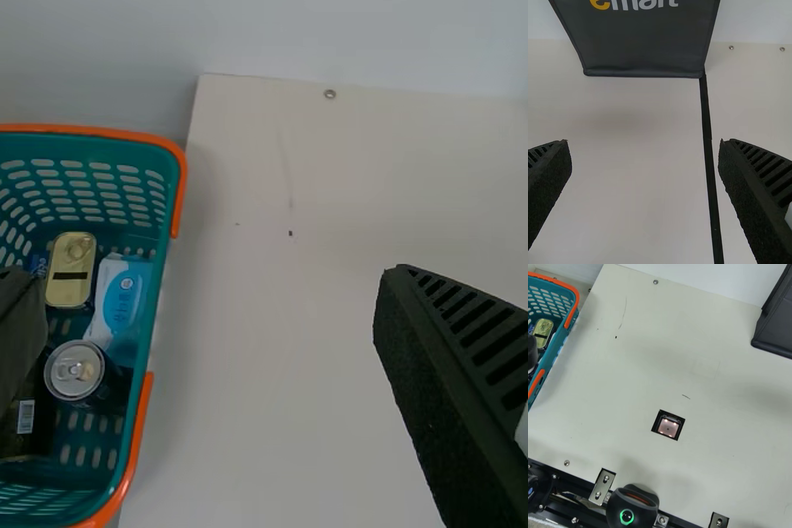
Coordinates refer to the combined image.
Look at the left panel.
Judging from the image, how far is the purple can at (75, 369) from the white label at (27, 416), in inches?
4.6 in
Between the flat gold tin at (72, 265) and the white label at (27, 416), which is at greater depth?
The flat gold tin lies farther out.
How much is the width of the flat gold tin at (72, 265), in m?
That'd be about 0.055 m.
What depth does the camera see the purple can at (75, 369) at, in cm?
I'd estimate 41.4 cm.
